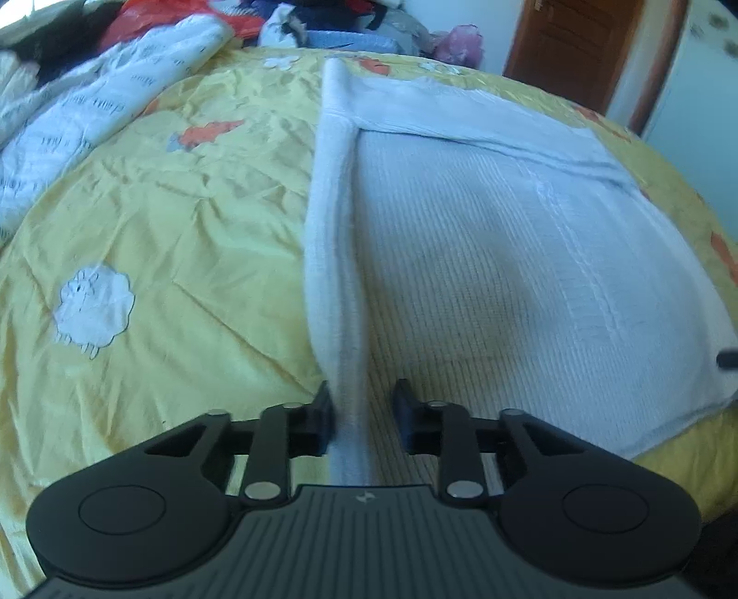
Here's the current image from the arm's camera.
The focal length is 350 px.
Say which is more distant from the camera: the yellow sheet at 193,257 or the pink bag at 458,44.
The pink bag.
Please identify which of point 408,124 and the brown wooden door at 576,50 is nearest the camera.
Point 408,124.
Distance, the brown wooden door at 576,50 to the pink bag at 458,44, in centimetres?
96.6 cm.
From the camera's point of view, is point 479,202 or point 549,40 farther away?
Point 549,40.
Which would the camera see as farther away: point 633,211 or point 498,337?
Point 633,211.
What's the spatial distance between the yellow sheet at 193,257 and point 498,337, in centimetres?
19.0 cm.
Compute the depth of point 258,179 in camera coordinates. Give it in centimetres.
25.1 cm.
